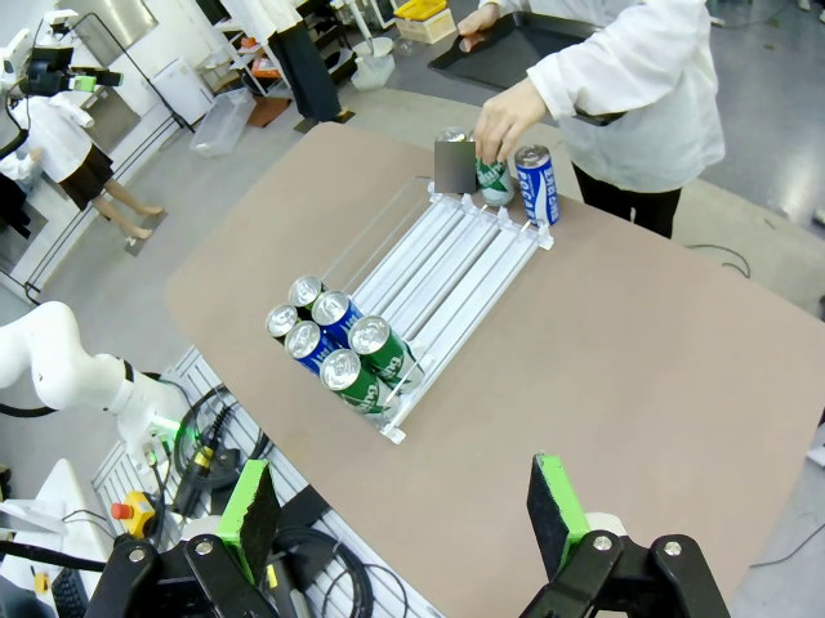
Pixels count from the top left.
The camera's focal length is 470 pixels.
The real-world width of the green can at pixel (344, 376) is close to 4.5 cm.
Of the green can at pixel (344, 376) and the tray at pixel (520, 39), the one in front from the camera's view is the green can.
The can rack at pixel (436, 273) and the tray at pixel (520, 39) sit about 50.5 cm from each other.
